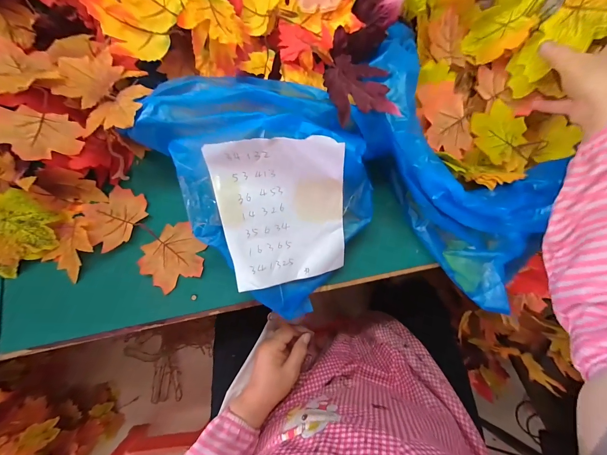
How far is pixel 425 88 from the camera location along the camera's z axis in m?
0.37

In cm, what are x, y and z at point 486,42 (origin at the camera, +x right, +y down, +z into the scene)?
(26.9, -27.2, 39.1)

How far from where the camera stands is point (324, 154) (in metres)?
0.26

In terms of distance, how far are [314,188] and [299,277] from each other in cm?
11.4

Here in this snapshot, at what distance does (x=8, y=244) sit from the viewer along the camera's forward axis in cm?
33.7

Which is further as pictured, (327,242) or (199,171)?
(327,242)

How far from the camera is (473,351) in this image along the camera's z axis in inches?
27.20

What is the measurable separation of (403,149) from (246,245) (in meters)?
0.21

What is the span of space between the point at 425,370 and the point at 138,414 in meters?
1.08

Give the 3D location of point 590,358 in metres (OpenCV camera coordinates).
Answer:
(0.249, 0.114, 0.232)

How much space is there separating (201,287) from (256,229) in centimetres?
12.3

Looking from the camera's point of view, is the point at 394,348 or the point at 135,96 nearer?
the point at 135,96

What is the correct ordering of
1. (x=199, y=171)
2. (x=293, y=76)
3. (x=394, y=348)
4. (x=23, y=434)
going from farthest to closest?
(x=23, y=434), (x=394, y=348), (x=293, y=76), (x=199, y=171)

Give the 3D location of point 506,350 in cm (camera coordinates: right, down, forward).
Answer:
(48.7, 29.4, 63.8)

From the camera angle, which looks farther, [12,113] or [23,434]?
[23,434]

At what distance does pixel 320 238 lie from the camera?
327 millimetres

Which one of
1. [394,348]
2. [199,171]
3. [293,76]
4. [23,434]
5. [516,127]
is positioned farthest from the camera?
[23,434]

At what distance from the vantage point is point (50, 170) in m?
0.34

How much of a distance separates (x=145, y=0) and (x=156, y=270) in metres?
0.33

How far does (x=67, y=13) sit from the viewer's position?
0.39 metres

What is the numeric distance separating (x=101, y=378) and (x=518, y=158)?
4.464ft

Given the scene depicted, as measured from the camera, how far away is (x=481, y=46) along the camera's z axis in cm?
39.5

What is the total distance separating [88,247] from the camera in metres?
0.34
